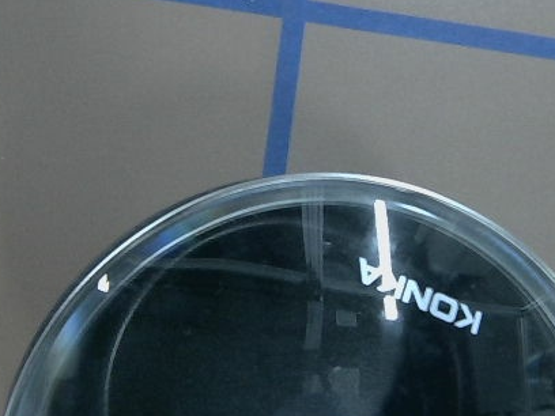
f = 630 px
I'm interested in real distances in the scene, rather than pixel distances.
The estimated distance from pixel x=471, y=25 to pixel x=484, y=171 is 2.6 inches.
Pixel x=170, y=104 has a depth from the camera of 10.7 inches.
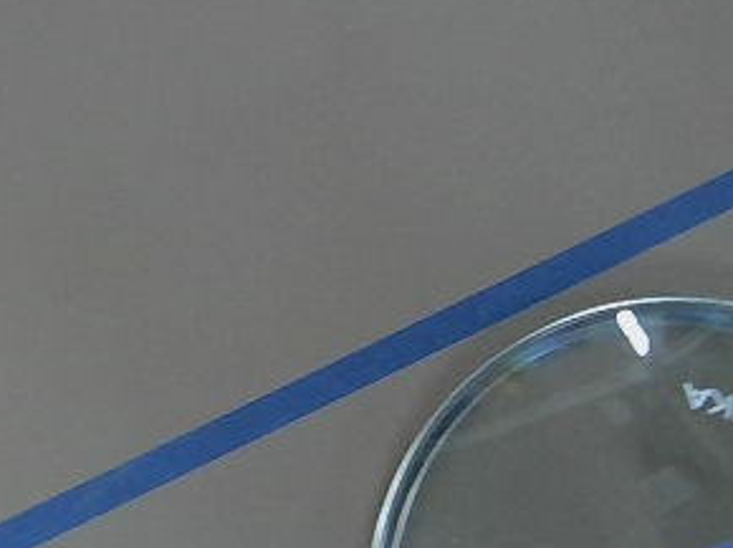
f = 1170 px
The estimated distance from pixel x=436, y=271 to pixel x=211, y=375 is 2.7 inches.
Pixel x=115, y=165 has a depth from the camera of 12.4 inches.
